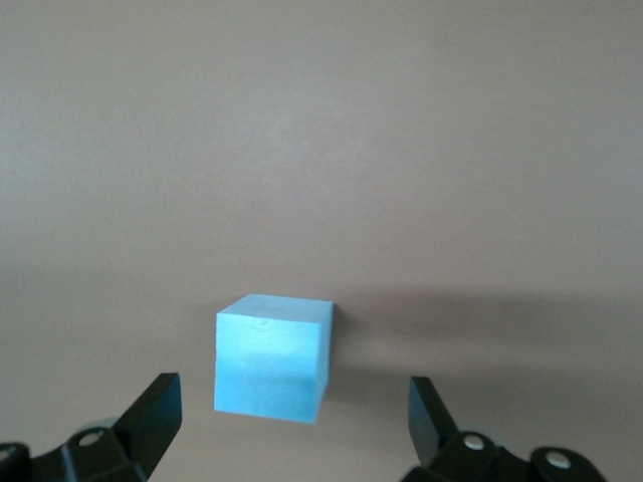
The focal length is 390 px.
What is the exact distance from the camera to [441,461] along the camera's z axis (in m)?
0.10

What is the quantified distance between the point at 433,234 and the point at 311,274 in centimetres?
8.7

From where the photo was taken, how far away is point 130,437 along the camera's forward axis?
0.11 metres

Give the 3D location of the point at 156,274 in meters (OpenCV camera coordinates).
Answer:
(-0.125, 0.024, 0.288)

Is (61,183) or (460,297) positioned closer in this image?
(460,297)

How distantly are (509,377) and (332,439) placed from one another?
13.2cm

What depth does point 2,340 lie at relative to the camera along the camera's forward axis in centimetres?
30.9

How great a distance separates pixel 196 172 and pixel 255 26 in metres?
0.11

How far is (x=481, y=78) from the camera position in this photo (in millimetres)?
250

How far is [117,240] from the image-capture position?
11.43 inches

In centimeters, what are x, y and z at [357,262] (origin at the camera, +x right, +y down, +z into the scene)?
(2.3, 1.4, 26.9)

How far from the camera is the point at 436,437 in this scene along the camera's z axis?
4.45 inches

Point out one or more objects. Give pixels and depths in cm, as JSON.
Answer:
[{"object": "blue block", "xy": [272, 358], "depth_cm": 20.3}]

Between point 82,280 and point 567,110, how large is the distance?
14.22 inches

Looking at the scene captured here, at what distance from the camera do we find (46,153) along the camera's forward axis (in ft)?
0.97

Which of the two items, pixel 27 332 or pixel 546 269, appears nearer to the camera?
pixel 546 269

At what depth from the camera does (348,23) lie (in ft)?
0.85
